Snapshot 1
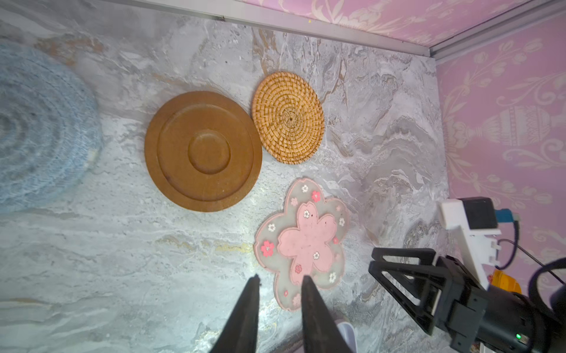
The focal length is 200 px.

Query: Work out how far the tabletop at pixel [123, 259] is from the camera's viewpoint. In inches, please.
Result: ~6.5 inches
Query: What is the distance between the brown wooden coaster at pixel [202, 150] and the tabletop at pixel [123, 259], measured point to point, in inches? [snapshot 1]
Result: ~4.2 inches
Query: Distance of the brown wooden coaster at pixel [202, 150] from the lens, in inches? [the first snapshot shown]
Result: ~7.6 inches
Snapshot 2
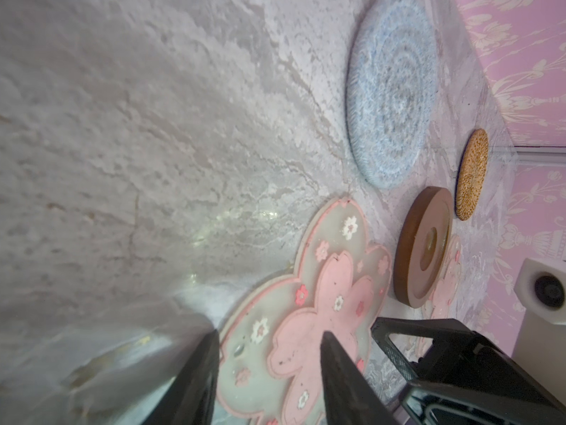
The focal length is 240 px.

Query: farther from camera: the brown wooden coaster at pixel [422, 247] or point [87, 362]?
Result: the brown wooden coaster at pixel [422, 247]
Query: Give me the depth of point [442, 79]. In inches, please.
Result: ~8.2 inches
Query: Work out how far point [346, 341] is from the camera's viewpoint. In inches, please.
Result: ~6.9 inches
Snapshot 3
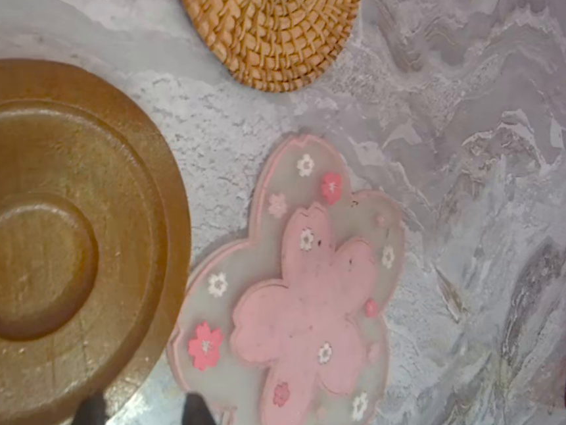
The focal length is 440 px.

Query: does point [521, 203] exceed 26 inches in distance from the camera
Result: no
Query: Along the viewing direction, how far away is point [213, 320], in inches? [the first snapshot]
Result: ~7.9 inches
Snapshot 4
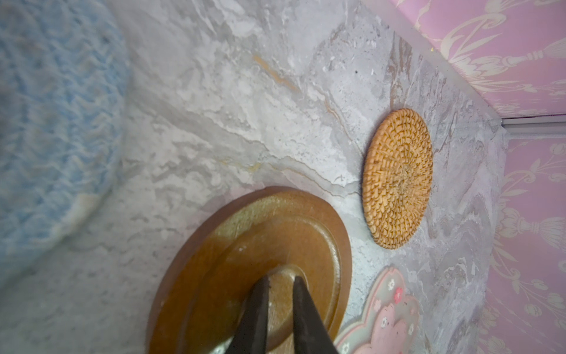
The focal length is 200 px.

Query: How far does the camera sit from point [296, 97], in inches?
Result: ~4.1 inches
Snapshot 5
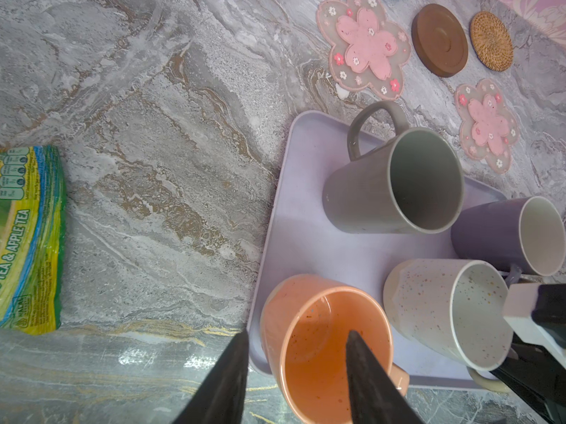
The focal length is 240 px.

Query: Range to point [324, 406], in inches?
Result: ~6.9 inches
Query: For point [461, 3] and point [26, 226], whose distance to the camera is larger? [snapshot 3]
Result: point [461, 3]
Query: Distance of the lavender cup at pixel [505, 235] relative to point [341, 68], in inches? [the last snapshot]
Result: ~10.8 inches
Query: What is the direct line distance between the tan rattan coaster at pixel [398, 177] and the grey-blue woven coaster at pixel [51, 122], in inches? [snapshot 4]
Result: ~7.4 inches
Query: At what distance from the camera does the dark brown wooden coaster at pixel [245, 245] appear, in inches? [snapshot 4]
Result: ~3.3 inches
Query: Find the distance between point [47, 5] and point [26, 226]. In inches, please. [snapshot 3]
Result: ~2.5 inches
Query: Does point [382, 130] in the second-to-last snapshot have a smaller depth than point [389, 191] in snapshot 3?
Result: yes
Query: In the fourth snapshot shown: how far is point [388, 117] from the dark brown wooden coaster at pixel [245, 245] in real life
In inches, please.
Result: ~5.2 inches
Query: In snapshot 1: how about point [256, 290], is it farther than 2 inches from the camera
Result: yes
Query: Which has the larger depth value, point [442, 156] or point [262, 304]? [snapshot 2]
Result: point [442, 156]
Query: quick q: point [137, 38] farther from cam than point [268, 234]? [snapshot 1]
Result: no
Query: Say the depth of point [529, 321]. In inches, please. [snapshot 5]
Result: ~6.0 inches
